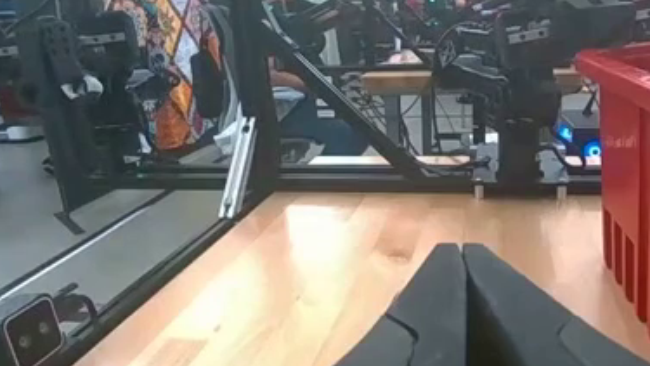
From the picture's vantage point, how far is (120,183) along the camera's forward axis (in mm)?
906

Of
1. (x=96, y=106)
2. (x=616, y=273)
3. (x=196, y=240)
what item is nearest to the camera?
(x=616, y=273)

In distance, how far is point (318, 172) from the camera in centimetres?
85.8

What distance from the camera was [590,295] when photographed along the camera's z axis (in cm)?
46.6

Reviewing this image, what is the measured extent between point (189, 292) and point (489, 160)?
0.432 m

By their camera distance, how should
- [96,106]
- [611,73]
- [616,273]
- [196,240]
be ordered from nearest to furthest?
[611,73], [616,273], [196,240], [96,106]

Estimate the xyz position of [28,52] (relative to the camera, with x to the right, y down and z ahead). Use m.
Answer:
(-0.359, -0.160, 0.751)

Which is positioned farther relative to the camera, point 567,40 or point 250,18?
point 250,18

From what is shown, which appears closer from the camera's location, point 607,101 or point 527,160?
point 607,101

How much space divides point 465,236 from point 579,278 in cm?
14.8

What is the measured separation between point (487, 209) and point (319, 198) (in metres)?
0.237

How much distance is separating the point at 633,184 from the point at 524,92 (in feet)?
0.987

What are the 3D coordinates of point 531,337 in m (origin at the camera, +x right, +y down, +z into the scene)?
(0.026, 0.019, 0.067)

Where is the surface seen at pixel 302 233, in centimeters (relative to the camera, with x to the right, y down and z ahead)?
(-2.4, 5.9, 67.8)

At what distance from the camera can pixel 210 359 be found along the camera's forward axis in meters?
0.452

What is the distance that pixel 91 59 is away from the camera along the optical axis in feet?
2.581

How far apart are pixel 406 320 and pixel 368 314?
42.5cm

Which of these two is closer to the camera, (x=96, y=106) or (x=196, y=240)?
(x=196, y=240)

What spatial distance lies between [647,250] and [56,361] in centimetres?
45.8

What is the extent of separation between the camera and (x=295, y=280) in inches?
22.21

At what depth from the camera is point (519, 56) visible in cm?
56.5

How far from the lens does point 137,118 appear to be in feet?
2.915

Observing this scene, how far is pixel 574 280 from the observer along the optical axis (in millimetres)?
495
